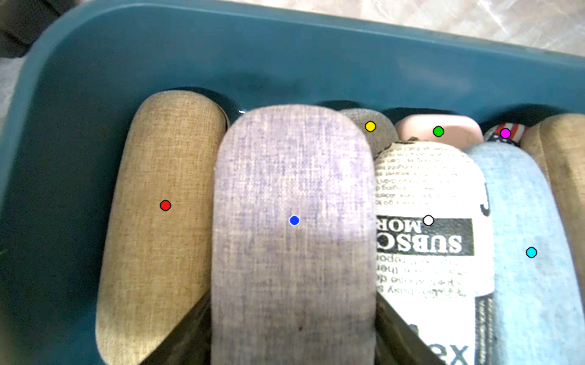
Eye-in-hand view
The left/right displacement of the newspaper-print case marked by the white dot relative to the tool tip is 6 cm to the right.
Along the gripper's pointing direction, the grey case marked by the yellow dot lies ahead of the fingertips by 7 cm.
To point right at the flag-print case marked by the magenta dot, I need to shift 16 cm to the right and 5 cm up.
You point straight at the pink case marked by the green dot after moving 11 cm to the right and 5 cm up.
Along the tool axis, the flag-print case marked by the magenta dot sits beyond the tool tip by 9 cm.
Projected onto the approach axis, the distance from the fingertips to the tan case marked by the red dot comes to 4 cm.
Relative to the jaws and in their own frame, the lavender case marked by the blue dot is 0 cm to the right, 5 cm up and 1 cm back.
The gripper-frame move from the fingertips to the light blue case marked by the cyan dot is 12 cm to the right, 1 cm up and 2 cm forward.
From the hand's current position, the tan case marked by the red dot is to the left.
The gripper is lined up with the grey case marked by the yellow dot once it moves 5 cm to the right and 6 cm up.
